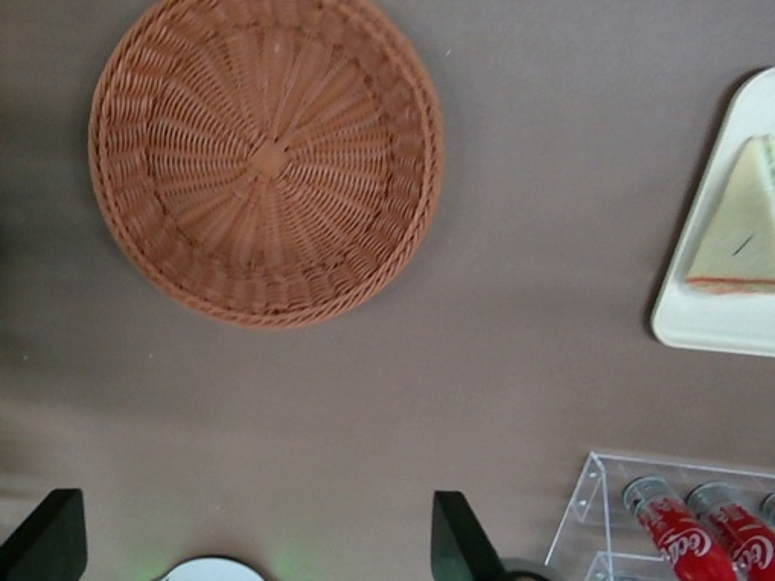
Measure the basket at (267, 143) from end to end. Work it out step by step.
True size: about 28.8 cm
Edge pixels: (139, 20), (394, 275)
Apparent size = sqrt((394 - 139)^2 + (275 - 20)^2) = 361 px
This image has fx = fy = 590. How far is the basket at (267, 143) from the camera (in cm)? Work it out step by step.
Distance = focal length * true size / apparent size = 590 * 28.8 / 361 = 47.1 cm
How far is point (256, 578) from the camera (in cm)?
72.6
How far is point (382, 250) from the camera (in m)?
0.53
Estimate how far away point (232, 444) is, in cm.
66.6
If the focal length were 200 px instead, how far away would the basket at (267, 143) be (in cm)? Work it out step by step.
Distance = focal length * true size / apparent size = 200 * 28.8 / 361 = 16.0 cm
